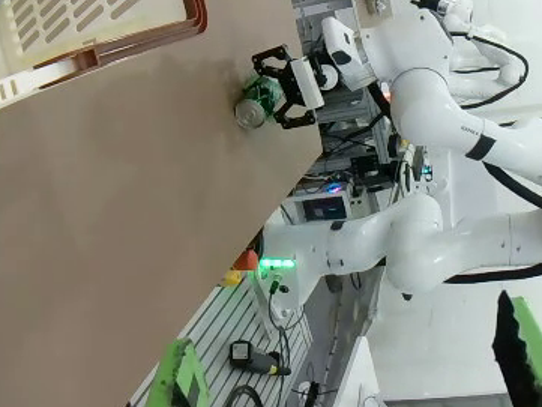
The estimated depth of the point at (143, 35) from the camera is 30.3 centimetres.
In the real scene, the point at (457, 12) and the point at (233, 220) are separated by 221.7 centimetres, point to point.
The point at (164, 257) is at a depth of 64.9 centimetres.
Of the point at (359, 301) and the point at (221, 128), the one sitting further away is the point at (359, 301).
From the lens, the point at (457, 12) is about 253.8 centimetres away.
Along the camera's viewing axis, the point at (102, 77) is 56.8 centimetres out.
